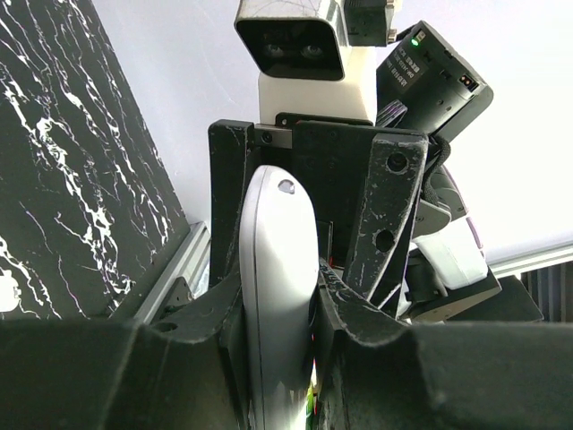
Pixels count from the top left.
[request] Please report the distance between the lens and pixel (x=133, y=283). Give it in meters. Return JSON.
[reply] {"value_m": 0.448}
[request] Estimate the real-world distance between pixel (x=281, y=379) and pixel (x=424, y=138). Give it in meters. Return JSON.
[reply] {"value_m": 0.111}
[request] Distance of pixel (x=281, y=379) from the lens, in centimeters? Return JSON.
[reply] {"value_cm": 9.3}
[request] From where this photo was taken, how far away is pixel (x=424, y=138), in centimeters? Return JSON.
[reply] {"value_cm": 14.7}
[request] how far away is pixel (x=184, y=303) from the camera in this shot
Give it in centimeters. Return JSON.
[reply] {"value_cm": 54.6}
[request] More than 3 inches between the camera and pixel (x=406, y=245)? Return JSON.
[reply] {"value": true}
